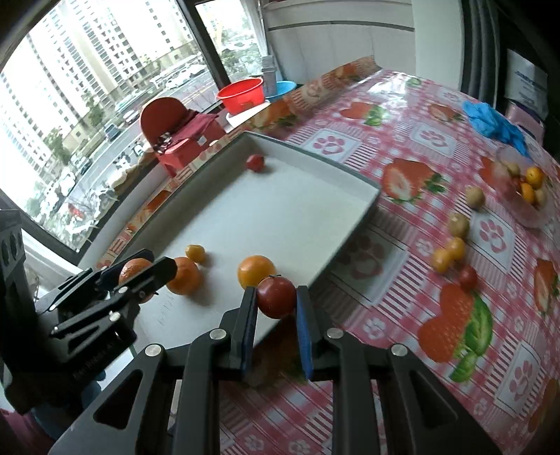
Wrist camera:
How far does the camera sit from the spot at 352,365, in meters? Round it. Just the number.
0.06
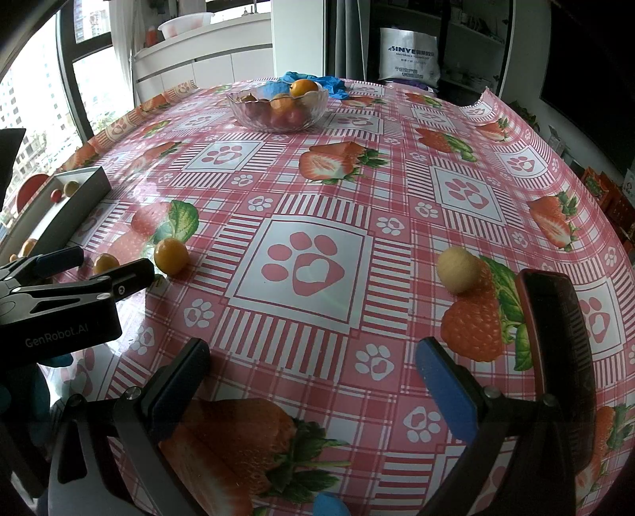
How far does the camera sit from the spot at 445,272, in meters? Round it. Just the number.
0.12
